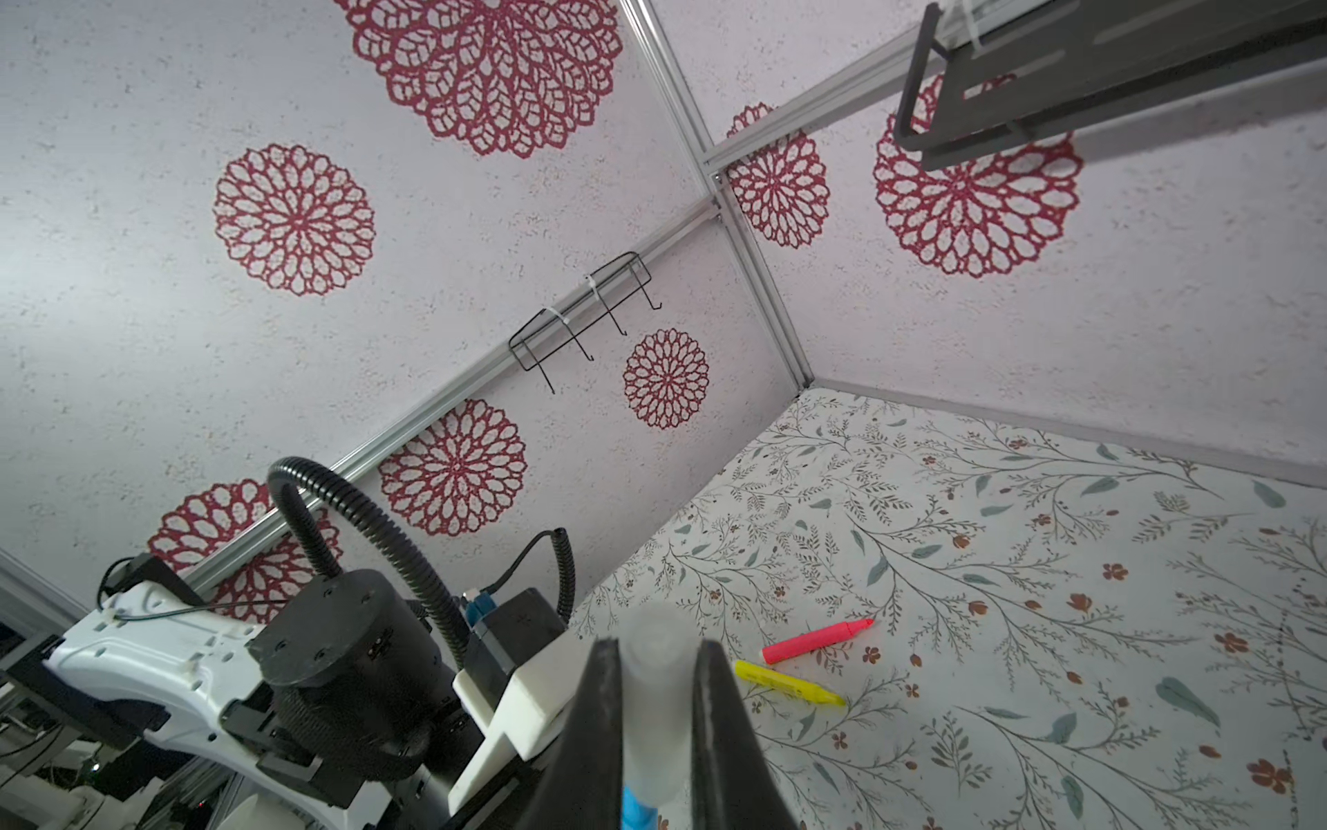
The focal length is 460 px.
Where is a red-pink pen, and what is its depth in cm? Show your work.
Location: (840, 632)
Endpoints: (763, 657), (873, 621)
Size in the image = √((873 − 763)² + (657 − 621)²) = 116 px
Real size ≈ 11.8 cm
Distance from the camera = focal length × real size / size in the image = 460 × 11.8 / 116 = 46.8 cm
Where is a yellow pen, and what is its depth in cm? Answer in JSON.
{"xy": [795, 687], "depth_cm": 45.4}
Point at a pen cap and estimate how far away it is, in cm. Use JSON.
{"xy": [656, 638], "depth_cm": 8.6}
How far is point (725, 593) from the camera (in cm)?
60.4
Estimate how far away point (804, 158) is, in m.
0.64
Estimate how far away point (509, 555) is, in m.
0.77
